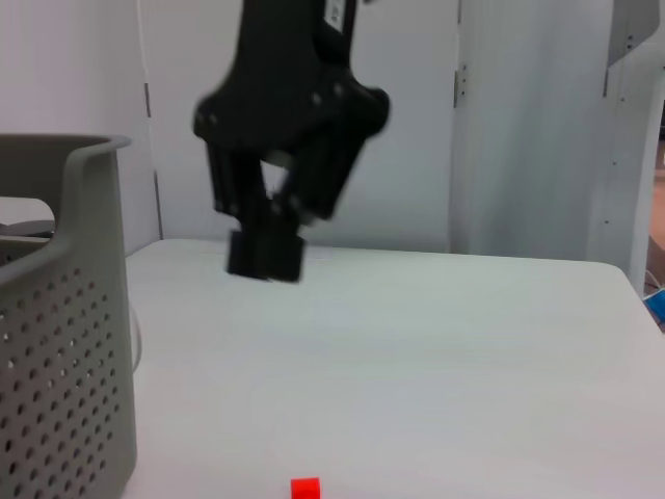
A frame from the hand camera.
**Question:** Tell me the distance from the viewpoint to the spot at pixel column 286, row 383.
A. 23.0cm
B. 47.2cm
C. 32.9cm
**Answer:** B

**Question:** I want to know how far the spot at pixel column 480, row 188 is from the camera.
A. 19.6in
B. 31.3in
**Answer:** B

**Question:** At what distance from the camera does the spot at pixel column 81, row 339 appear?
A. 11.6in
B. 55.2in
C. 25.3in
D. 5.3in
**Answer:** A

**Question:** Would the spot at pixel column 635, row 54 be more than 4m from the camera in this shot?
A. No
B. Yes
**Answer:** A

